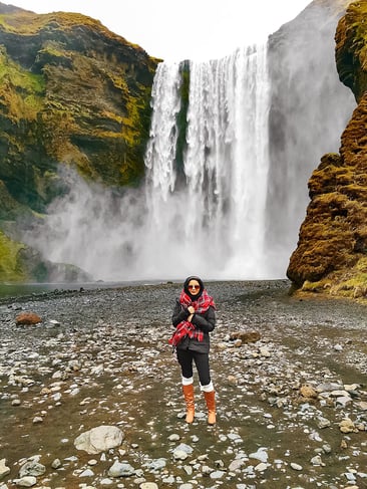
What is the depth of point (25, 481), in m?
4.191
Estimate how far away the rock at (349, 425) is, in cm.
526.6
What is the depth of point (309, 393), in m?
6.496
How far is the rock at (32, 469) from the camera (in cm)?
441.0
